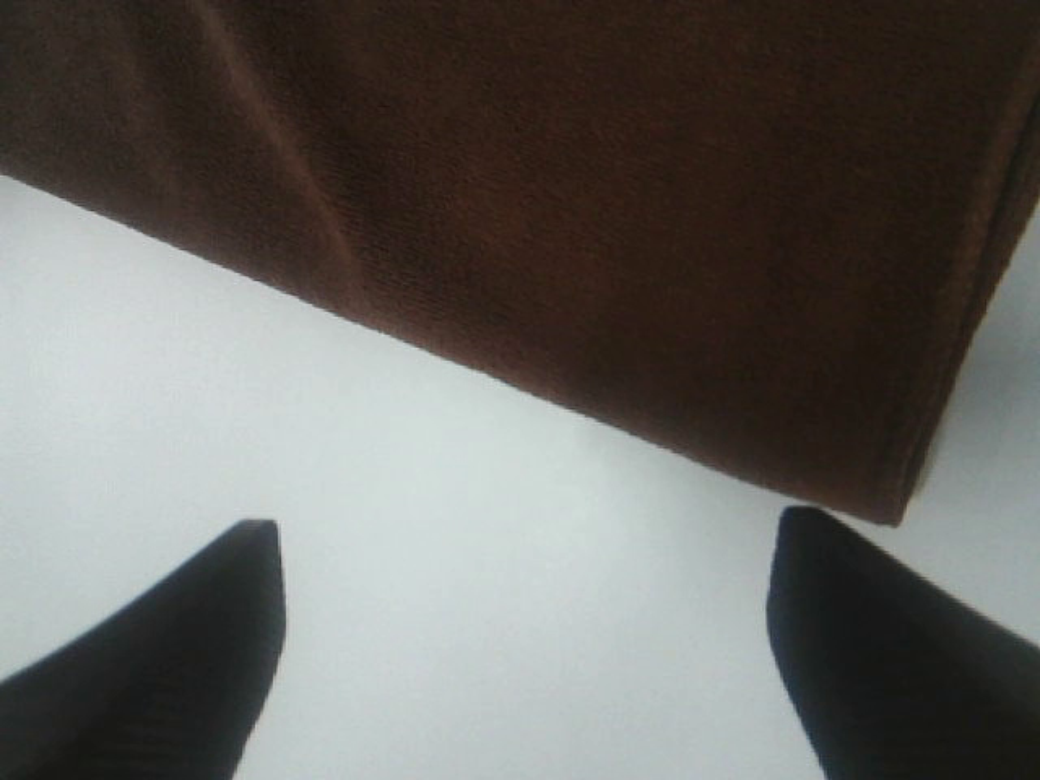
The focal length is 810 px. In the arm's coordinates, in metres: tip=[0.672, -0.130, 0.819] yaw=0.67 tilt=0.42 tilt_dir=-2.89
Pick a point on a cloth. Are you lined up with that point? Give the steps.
Cloth: at (569, 213)
Spot straight below the gripper: (632, 441)
Error right in the image ≈ -0.015 m
Error up in the image ≈ 0.052 m
Image right, in the arm's axes = (cos(yaw), sin(yaw)) = (cos(0.67), sin(0.67)) = (0.784, 0.621)
Image up, in the arm's axes = (-sin(yaw), cos(yaw)) = (-0.621, 0.784)
Move = error right · image right + error up · image up = -0.015 · (0.784, 0.621) + 0.052 · (-0.621, 0.784) = (-0.044, 0.031) m
Goal = tip + move = (0.672, -0.130) + (-0.044, 0.031) = (0.628, -0.099) m
Length of the move = √((-0.044)² + 0.031²) = 0.054 m
Lined up (within 0.02 m)? 0.054 ≥ 0.02, so no
